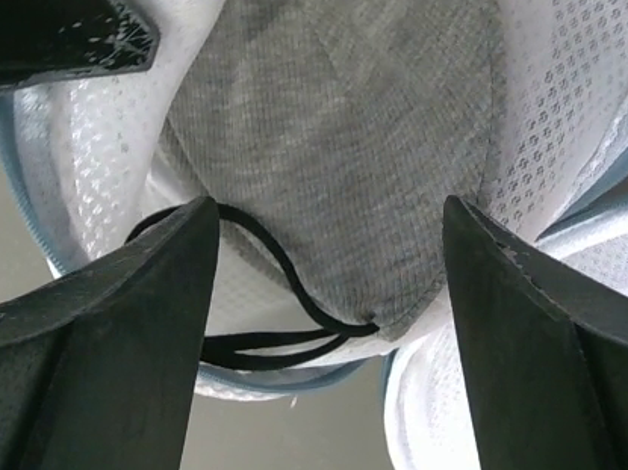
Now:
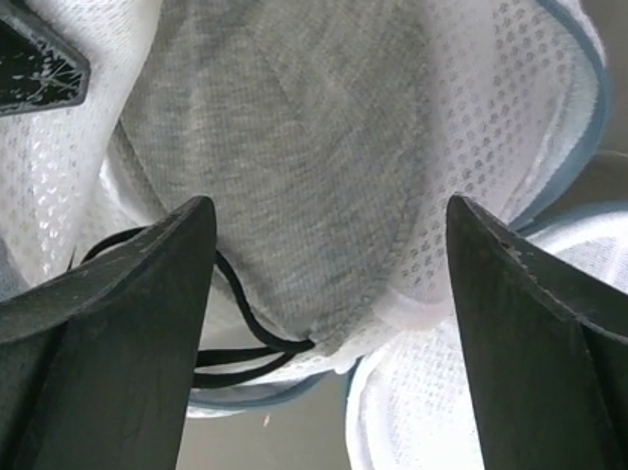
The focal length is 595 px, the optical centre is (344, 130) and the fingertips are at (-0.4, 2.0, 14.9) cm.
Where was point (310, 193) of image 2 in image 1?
[365, 173]
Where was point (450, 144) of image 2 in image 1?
[521, 125]
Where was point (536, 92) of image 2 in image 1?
[609, 74]
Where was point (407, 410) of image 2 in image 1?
[447, 392]
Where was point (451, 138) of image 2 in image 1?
[523, 119]
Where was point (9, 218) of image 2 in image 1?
[73, 186]
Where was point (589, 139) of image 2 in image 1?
out of view
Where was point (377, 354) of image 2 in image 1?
[423, 337]
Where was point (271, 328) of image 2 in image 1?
[328, 311]
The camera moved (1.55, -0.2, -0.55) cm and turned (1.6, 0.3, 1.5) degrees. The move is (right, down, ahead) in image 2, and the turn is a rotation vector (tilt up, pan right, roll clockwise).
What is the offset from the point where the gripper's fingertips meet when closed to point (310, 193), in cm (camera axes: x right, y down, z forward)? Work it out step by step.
Same point in image 1: (365, 173)
Lens distortion: small
With the camera's turn undone = (365, 173) rotated by (-1.6, -0.3, -1.5) degrees = (363, 189)
Parallax in x = 363 − 310 = 53 px
Pixels from centre = 363 − 344 = 19 px
Depth = (focal length × move right − pixels from centre × move ahead) ÷ parallax = (595 × 1.55 − 19 × (-0.55)) ÷ 53 = (922.25 − (-10.45)) ÷ 53 = 932.7 ÷ 53 = 17.6 cm
Right of the camera = (x − centre x) × depth ÷ focal length = (310 − 344) × 17.6 ÷ 595 = -1.0 cm
Down from the camera = (y − centre y) × depth ÷ focal length = (193 − 130) × 17.6 ÷ 595 = 1.9 cm
Offset = (right, down, depth) − fingertips = (-1.0, 1.9, 17.6) − (-0.4, 2.0, 14.9) = (-0.6, -0.1, 2.7) cm
Between the fingers? no
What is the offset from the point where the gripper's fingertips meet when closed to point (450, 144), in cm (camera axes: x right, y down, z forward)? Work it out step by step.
Same point in image 1: (521, 125)
Lens distortion: small
With the camera's turn undone = (521, 125) rotated by (-1.6, -0.3, -1.5) degrees = (518, 137)
Parallax in x = 518 − 450 = 68 px
Pixels from centre = 518 − 344 = 174 px
Depth = (focal length × move right − pixels from centre × move ahead) ÷ parallax = (595 × 1.55 − 174 × (-0.55)) ÷ 68 = (922.25 − (-95.7)) ÷ 68 = 1017.95 ÷ 68 = 15.0 cm
Right of the camera = (x − centre x) × depth ÷ focal length = (450 − 344) × 15.0 ÷ 595 = 2.7 cm
Down from the camera = (y − centre y) × depth ÷ focal length = (144 − 130) × 15.0 ÷ 595 = 0.4 cm
Offset = (right, down, depth) − fingertips = (2.7, 0.4, 15.0) − (-0.4, 2.0, 14.9) = (3.1, -1.6, 0.1) cm
Between the fingers? maybe
